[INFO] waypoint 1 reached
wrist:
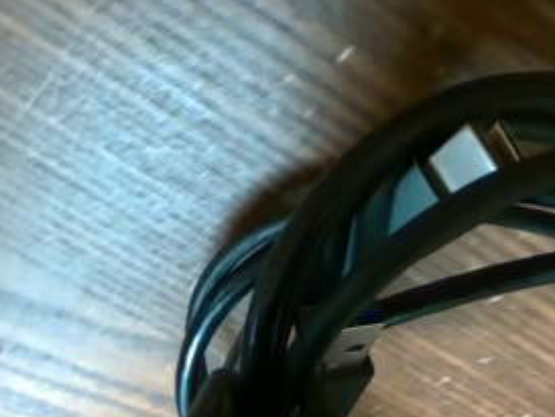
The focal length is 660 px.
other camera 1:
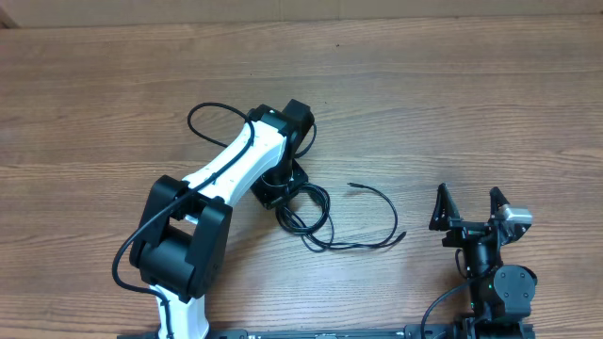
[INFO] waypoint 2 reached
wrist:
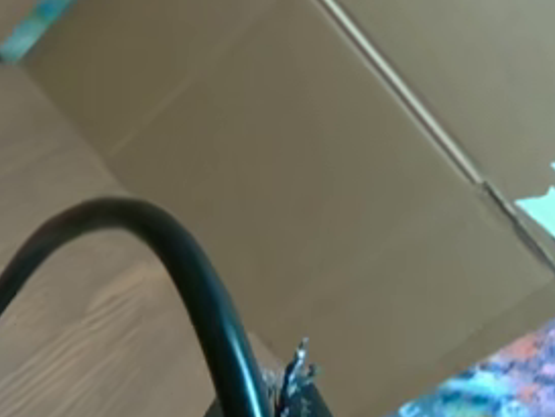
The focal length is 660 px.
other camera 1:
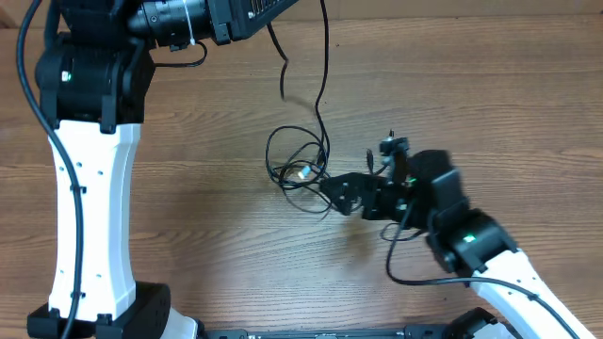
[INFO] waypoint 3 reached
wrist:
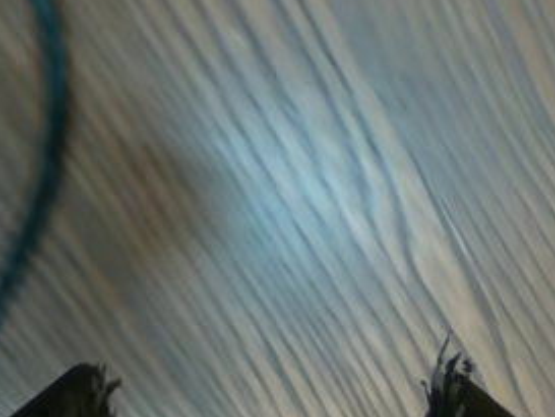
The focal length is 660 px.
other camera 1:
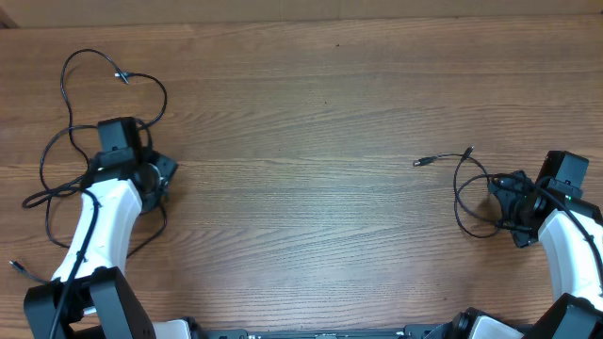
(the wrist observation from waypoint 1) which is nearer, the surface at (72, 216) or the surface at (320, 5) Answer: the surface at (320, 5)
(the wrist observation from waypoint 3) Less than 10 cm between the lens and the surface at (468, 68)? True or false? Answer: false
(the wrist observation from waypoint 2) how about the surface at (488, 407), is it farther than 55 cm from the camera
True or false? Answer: true
